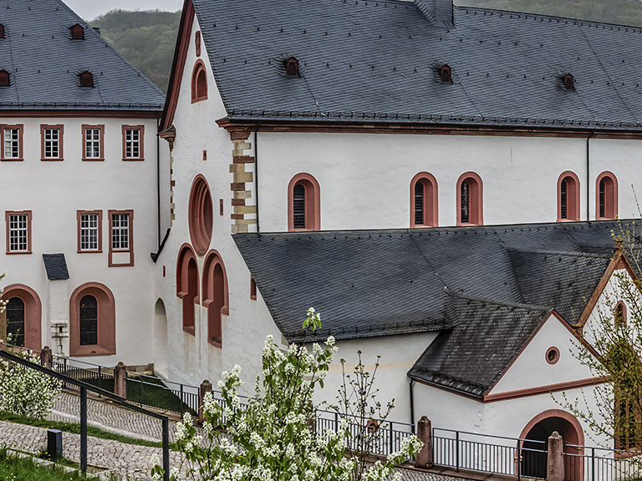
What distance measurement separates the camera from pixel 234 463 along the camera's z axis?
8370mm

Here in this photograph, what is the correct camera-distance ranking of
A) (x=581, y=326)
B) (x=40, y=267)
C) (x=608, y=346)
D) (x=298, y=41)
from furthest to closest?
(x=40, y=267) → (x=298, y=41) → (x=581, y=326) → (x=608, y=346)

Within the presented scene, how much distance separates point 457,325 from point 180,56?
1291cm

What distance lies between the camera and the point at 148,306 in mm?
39622

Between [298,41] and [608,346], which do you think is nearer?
[608,346]

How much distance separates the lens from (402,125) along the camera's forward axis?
28.4 m

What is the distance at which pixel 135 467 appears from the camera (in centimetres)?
1806

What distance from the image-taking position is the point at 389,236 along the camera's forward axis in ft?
92.6

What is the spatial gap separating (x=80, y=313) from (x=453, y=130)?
16.8 m

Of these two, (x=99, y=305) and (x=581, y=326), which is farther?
(x=99, y=305)

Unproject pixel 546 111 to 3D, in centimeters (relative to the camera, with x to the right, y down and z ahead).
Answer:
(712, -410, 3132)

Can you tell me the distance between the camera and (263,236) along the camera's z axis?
27.1m

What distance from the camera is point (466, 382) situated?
22.9m

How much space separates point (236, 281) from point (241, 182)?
2.62m

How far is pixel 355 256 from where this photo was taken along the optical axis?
27093 millimetres

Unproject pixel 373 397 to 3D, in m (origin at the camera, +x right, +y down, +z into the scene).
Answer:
(1.26, 3.68, 24.08)

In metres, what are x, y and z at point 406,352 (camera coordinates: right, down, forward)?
(2.12, 2.76, 24.93)

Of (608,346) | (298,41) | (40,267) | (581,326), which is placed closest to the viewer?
(608,346)

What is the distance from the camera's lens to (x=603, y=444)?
23.6 meters

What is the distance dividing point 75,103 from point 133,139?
2387 millimetres

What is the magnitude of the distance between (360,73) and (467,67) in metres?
4.02

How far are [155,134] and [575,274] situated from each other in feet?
64.0
